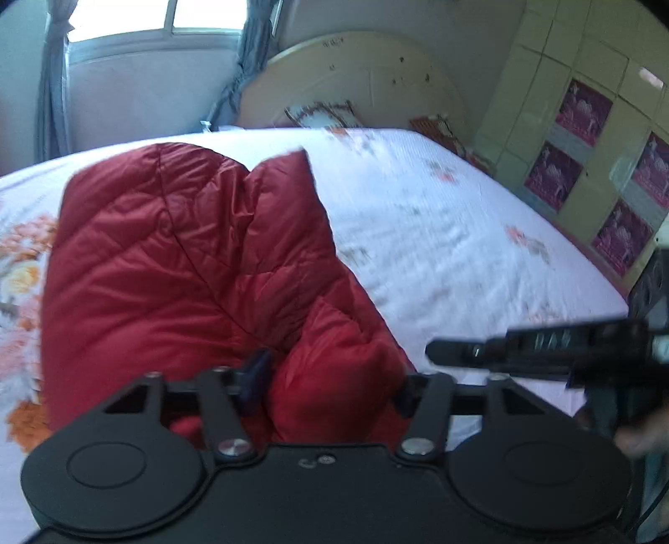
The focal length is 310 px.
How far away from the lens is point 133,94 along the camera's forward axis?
1.058m

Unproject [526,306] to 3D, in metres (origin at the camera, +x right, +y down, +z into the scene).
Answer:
(0.295, 0.028, 0.401)

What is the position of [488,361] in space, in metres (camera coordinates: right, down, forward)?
(0.079, 0.036, 0.137)

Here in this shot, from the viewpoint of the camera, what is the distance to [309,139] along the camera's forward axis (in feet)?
2.252

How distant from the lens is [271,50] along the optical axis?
3.940 ft

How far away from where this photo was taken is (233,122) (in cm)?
133.1

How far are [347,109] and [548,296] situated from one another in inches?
61.82

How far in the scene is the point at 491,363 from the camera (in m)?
0.137

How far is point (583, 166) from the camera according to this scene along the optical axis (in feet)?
5.832

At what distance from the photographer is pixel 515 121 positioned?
2149 millimetres

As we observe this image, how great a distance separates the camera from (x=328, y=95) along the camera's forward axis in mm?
1535

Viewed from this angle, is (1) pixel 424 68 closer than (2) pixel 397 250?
No

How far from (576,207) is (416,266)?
257.9 cm

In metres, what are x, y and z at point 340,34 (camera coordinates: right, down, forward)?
(0.068, -1.347, 1.279)

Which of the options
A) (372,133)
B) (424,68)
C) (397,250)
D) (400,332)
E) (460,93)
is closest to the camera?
(400,332)

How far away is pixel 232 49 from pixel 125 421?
1.674m

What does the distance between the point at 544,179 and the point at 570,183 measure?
0.860 ft

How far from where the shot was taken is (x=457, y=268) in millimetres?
427

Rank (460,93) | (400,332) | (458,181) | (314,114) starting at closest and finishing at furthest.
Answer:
1. (400,332)
2. (458,181)
3. (314,114)
4. (460,93)

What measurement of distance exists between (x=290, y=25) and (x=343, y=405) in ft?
5.787

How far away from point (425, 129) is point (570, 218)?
1454 millimetres

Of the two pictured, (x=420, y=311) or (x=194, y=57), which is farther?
(x=194, y=57)

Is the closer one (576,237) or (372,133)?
(372,133)
